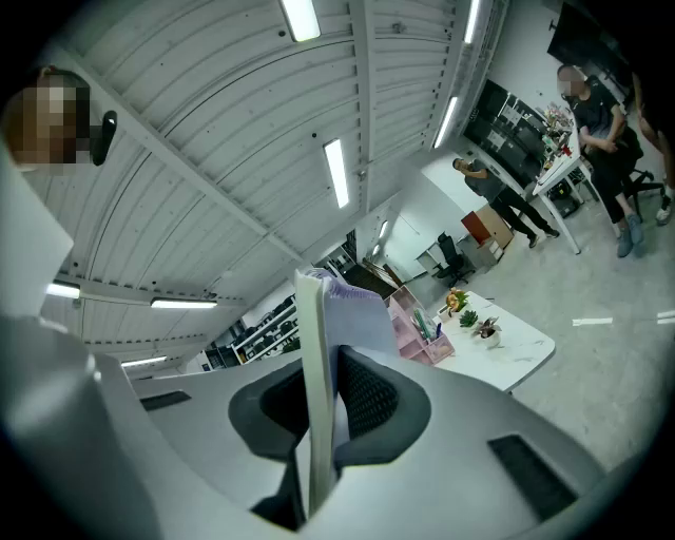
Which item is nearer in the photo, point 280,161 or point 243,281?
point 280,161

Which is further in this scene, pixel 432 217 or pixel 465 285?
pixel 432 217

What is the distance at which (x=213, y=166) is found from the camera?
3.918 ft

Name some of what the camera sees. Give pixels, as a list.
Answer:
- organizer [417,325]
- notebook [353,313]

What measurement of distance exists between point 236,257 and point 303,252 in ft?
5.435

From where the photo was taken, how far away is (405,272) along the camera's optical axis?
6139 mm

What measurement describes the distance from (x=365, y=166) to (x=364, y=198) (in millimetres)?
1103

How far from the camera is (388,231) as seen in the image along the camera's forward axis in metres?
5.389

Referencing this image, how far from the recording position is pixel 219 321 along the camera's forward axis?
3876mm

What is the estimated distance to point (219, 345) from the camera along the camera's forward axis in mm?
5773

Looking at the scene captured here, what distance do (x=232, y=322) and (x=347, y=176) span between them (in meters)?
4.596

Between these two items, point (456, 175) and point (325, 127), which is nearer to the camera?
point (325, 127)

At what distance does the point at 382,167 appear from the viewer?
2.896 m

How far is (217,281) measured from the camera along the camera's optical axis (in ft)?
7.443

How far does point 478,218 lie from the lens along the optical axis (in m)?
2.347

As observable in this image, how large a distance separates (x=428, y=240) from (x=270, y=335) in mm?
4822

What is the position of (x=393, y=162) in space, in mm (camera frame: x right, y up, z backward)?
(1256, 2280, -2993)

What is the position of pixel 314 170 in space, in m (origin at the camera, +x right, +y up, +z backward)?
(-0.308, 1.406, -2.082)
